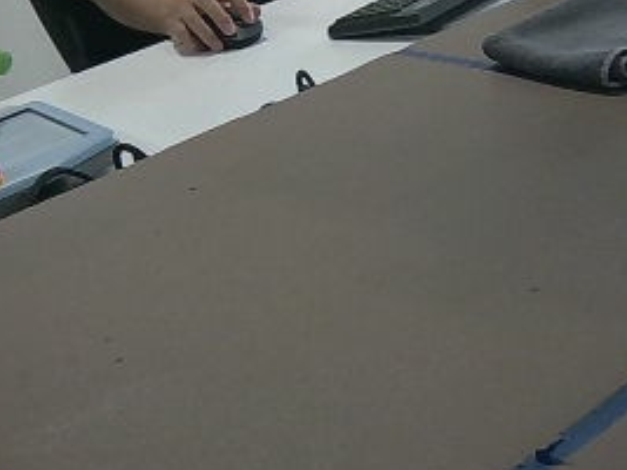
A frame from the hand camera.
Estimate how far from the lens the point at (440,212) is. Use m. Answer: About 0.515 m from the camera.
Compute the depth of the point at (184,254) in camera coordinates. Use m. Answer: That's 0.540 m.
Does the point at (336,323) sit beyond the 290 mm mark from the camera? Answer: Yes
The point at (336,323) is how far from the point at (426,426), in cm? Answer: ~8.7 cm
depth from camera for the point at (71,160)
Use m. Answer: Around 0.959 m.
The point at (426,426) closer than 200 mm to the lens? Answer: No
